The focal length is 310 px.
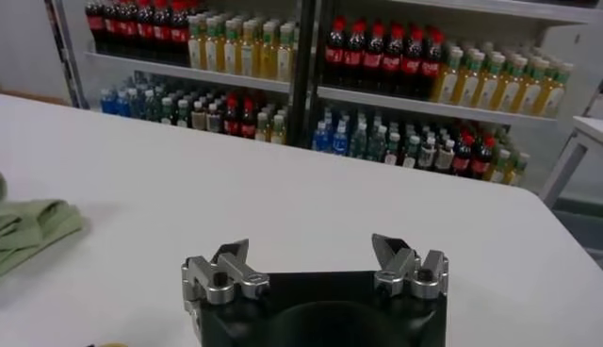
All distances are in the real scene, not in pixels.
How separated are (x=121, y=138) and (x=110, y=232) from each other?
238 millimetres

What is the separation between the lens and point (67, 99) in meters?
2.132

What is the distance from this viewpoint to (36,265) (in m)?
0.287

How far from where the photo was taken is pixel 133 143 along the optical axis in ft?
1.643

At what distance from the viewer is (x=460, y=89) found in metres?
1.138

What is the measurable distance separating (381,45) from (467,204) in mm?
859

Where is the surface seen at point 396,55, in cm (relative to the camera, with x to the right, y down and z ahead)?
(33.2, -44.4, 113.5)

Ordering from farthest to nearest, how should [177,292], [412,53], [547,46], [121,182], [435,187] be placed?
[547,46], [412,53], [435,187], [121,182], [177,292]

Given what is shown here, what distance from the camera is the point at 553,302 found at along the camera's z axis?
310 mm

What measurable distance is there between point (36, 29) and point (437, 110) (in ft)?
7.813

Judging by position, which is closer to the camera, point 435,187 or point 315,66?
point 435,187

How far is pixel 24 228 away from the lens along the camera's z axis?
318 millimetres

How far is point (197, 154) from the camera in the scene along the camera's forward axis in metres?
0.492

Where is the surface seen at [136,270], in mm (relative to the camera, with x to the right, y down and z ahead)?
(-160, 88, 293)

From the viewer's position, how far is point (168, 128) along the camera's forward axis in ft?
1.842

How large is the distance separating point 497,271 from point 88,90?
8.115 ft

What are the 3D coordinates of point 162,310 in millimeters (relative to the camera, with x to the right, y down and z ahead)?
(-120, 112, 261)

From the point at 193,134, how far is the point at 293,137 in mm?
714

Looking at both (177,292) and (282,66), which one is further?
(282,66)

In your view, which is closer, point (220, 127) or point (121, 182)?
point (121, 182)

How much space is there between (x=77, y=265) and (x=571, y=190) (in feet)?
8.208

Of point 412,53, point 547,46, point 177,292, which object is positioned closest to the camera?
point 177,292

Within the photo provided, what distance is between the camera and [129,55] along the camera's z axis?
128.4cm
